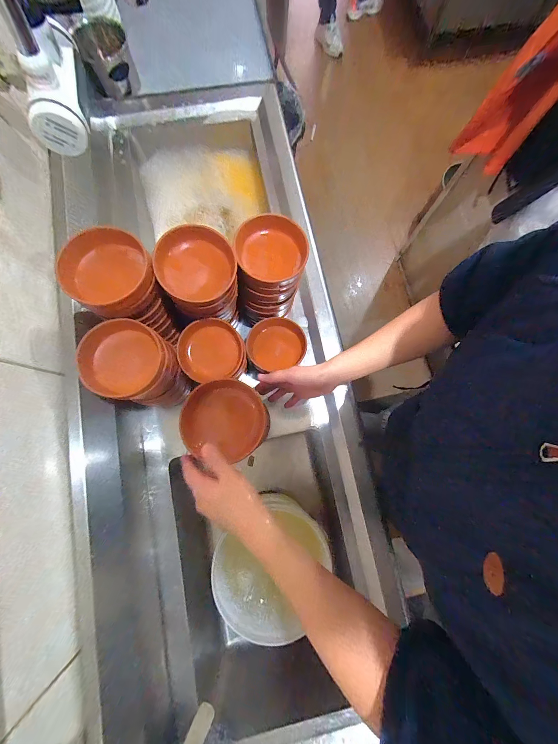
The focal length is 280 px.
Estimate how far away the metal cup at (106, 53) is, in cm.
69.9
